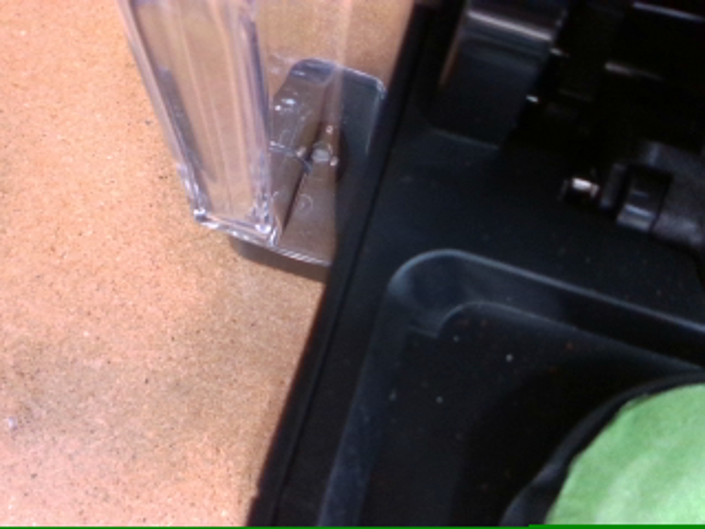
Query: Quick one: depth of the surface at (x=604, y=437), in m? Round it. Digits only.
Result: 0.08
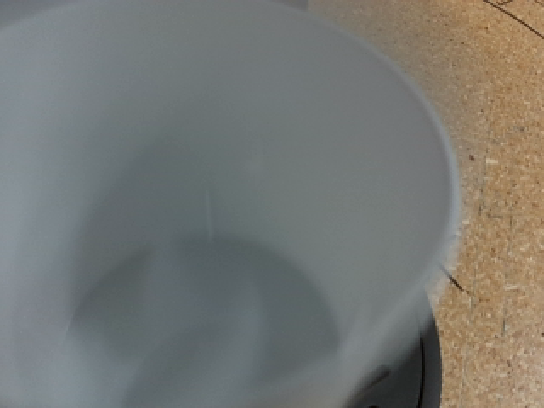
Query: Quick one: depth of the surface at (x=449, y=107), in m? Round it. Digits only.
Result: 0.24
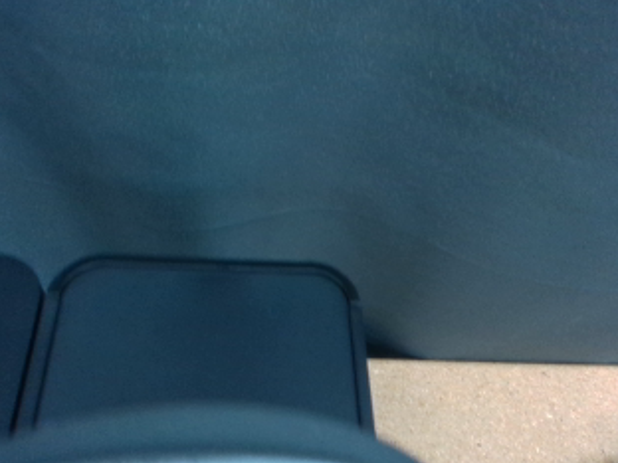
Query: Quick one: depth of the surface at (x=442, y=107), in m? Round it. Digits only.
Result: 0.31
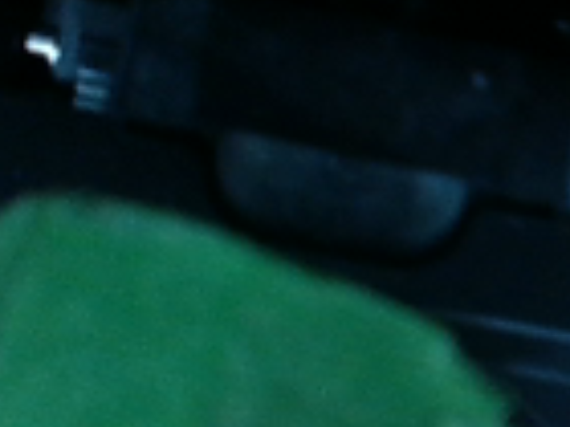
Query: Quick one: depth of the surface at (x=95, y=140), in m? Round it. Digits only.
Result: 0.11
